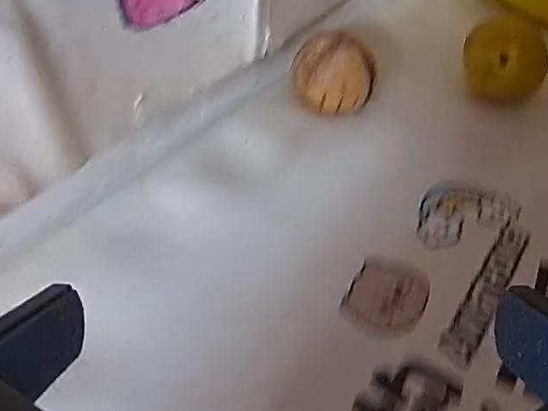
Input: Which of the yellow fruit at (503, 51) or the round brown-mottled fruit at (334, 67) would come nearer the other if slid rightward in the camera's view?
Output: the round brown-mottled fruit
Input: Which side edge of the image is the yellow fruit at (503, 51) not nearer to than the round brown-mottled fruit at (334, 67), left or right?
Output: left
